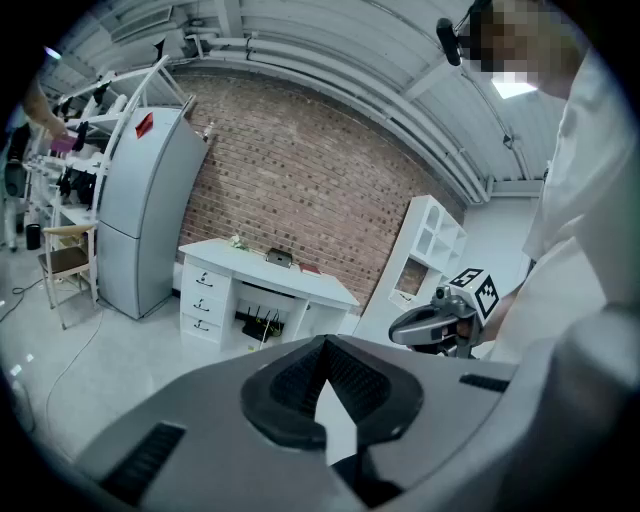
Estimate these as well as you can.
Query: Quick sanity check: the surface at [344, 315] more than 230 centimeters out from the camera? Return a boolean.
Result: false
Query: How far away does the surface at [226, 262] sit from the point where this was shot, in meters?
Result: about 0.80 meters
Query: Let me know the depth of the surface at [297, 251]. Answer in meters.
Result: about 1.44 meters
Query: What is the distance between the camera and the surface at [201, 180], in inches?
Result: about 43 inches
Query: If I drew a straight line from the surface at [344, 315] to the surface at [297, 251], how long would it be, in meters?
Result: about 0.73 meters
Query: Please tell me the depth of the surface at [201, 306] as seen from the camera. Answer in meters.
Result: about 0.81 meters
